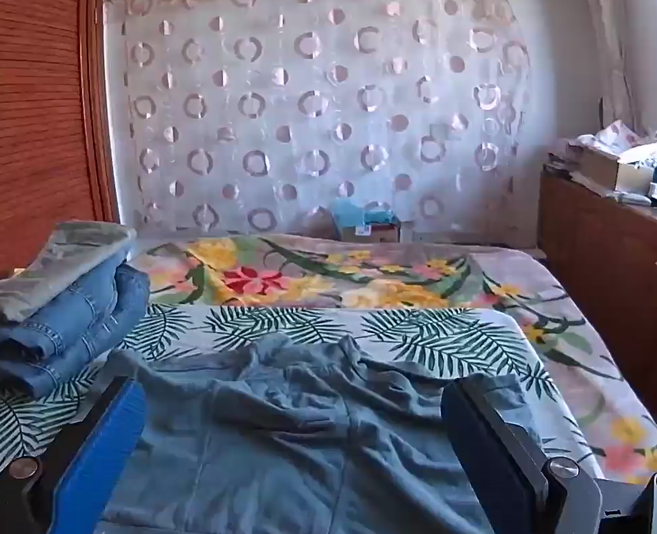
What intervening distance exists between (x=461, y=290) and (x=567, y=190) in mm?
1063

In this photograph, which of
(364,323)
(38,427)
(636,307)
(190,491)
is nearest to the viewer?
(190,491)

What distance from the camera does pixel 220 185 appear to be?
7.227ft

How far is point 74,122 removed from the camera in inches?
44.96

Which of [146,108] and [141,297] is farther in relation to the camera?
[146,108]

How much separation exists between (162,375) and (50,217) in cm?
101.7

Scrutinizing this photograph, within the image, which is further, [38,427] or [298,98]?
[298,98]

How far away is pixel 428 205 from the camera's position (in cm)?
214.7

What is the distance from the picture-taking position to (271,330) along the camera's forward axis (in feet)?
1.616

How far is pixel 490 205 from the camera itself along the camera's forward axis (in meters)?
2.108

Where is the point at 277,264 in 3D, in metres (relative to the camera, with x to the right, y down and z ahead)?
(-0.175, -0.008, 1.424)

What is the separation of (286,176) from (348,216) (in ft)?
1.285

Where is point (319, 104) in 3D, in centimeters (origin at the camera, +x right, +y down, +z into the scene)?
(-3.5, -83.5, 203.9)

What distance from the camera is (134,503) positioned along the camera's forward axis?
0.236 metres

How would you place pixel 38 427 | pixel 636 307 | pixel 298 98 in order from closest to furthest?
pixel 38 427 < pixel 636 307 < pixel 298 98

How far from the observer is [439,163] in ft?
6.822

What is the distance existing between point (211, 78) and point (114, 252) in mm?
1852

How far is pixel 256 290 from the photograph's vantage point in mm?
1235

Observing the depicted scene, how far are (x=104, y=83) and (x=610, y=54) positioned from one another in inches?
108.04

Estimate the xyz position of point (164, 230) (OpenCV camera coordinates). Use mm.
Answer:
(-962, -218, 2312)

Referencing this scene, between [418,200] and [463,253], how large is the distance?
0.730 m

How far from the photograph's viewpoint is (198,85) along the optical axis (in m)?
2.023
